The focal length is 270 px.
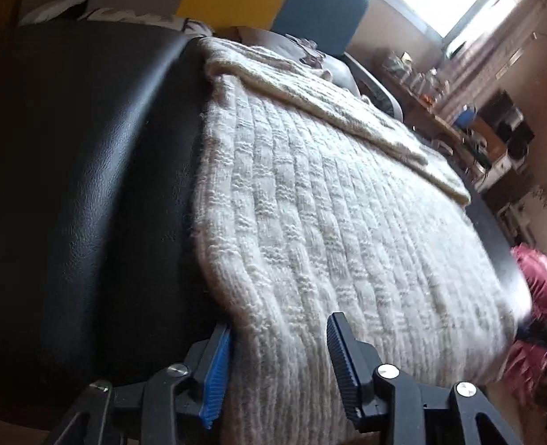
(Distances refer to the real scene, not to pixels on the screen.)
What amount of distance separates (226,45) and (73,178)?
0.875 ft

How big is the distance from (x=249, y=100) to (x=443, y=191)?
344 millimetres

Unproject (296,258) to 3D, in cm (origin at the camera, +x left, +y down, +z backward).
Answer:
(-1.2, 2.0, -14.8)

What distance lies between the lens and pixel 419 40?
1254mm

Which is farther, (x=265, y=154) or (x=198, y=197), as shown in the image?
(x=265, y=154)

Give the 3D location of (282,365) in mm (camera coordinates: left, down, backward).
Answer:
(-4, 60, -103)

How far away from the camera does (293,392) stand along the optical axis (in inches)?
4.02

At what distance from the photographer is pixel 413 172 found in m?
0.366

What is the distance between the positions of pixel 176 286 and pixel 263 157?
0.112 m

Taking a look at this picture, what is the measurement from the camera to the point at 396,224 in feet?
0.739

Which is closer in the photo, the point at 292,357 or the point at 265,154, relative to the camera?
the point at 292,357

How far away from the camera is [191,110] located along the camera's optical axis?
22.4cm

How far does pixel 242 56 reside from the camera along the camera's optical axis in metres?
0.301

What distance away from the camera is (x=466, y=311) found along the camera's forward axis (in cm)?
19.7

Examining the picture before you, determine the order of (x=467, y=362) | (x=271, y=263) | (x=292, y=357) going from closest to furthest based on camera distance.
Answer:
(x=292, y=357) → (x=271, y=263) → (x=467, y=362)

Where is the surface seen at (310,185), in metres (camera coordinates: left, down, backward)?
(-0.027, -0.027, -0.199)

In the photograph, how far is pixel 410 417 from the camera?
5.0 cm

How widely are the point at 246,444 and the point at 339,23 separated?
1308mm

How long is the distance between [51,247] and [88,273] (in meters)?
0.029

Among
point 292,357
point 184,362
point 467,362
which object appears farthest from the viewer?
point 467,362

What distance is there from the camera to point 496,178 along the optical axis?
1.823 metres

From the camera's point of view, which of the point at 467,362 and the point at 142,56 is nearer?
the point at 467,362

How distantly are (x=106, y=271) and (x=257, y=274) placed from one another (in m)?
0.079
